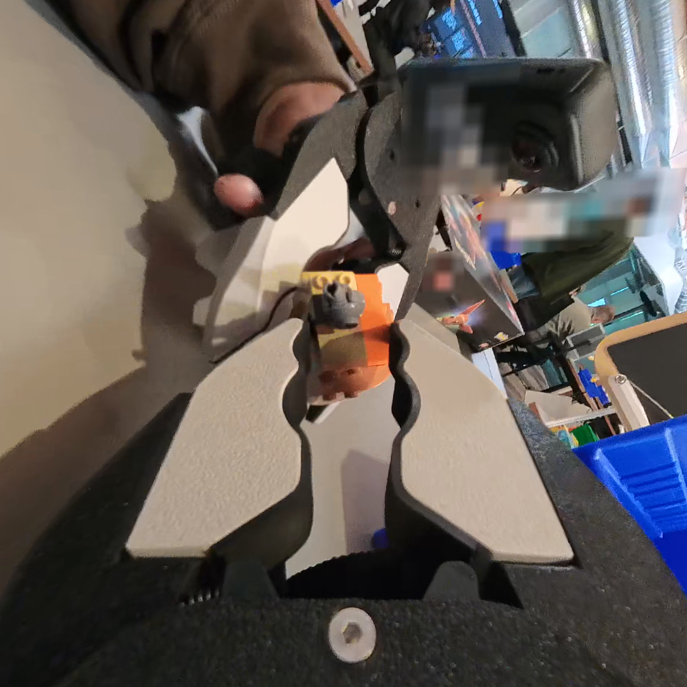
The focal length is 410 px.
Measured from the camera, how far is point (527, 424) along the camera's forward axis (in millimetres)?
87

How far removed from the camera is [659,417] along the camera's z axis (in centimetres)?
48.3

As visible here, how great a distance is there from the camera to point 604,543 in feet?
0.21

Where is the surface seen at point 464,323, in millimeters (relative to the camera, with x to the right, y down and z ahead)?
(165, -28, 544)

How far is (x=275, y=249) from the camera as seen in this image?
15.2 centimetres

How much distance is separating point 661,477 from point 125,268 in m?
0.28

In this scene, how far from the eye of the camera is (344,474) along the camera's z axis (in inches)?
9.39

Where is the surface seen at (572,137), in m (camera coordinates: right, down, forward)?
(0.082, -0.073, 0.144)

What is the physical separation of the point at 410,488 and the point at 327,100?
0.21 meters

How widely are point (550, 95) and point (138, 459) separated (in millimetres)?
168

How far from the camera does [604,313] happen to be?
453.7cm

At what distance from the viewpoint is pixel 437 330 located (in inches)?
20.57

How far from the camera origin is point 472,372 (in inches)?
4.07

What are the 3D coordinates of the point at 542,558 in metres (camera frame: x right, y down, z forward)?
(0.031, 0.033, 0.062)

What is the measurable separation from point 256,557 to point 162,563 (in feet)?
0.05

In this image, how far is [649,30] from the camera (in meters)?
4.20
